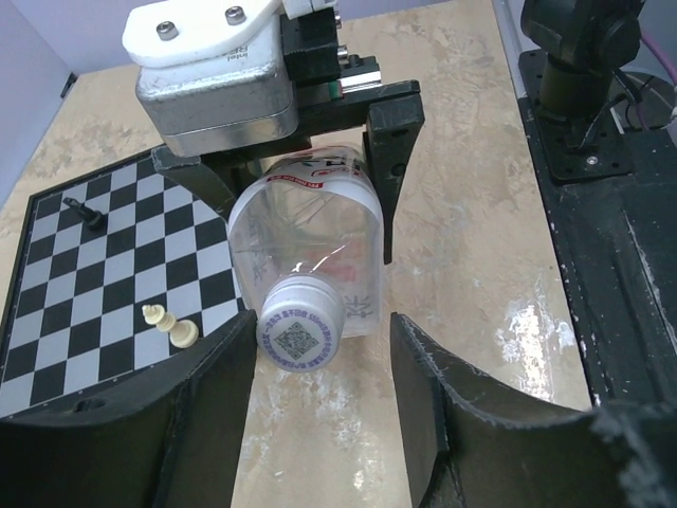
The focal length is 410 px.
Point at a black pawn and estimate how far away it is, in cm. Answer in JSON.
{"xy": [86, 212], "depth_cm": 47.2}
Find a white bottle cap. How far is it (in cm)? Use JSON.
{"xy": [302, 327], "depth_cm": 13.8}
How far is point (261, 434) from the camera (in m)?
0.342
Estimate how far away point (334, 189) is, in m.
0.179
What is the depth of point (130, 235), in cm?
46.4
